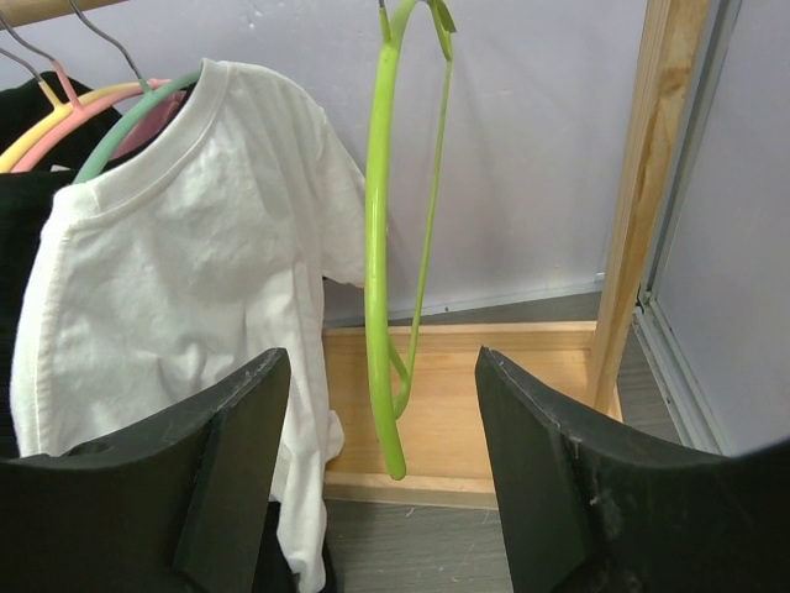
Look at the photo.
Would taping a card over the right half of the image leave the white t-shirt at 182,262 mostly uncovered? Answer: yes
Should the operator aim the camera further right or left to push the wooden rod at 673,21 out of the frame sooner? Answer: left
